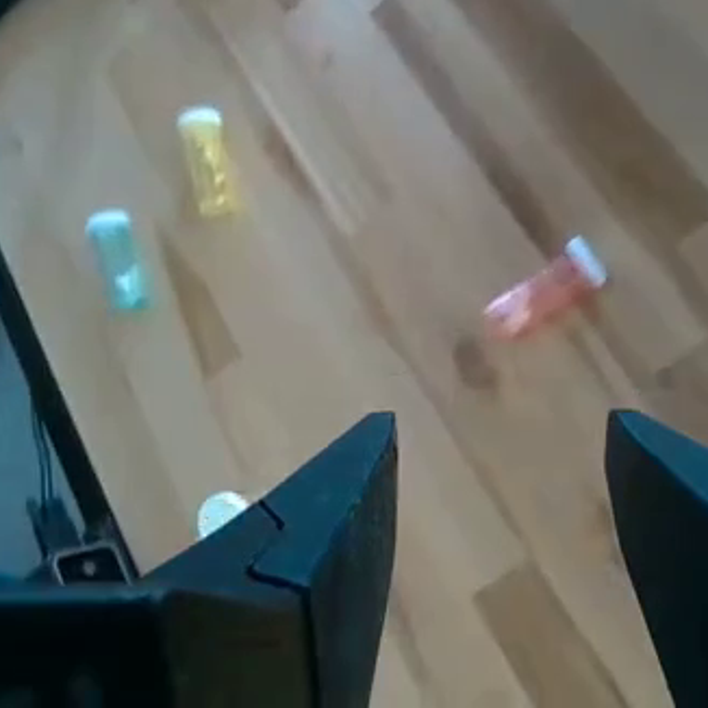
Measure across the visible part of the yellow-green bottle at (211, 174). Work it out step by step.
Real size ≈ 6.9 cm
Edges: (196, 107), (221, 213)
Size in pixels = √((221 - 196)² + (213 - 107)²) = 109 px
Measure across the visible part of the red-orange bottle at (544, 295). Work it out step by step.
Real size ≈ 6.7 cm
Edges: (495, 334), (594, 257)
Size in pixels = √((594 - 495)² + (334 - 257)²) = 125 px
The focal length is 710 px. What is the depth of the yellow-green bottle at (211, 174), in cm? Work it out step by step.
Depth = focal length × real size / size in pixels = 710 × 6.9 / 109 = 44.9 cm
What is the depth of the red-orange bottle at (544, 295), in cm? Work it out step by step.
Depth = focal length × real size / size in pixels = 710 × 6.7 / 125 = 38.1 cm
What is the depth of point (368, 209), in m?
0.42
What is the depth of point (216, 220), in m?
0.45
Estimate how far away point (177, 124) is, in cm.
47.5
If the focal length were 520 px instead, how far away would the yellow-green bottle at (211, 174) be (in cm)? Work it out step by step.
Depth = focal length × real size / size in pixels = 520 × 6.9 / 109 = 32.9 cm
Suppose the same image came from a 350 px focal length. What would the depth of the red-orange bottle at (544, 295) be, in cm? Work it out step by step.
Depth = focal length × real size / size in pixels = 350 × 6.7 / 125 = 18.8 cm
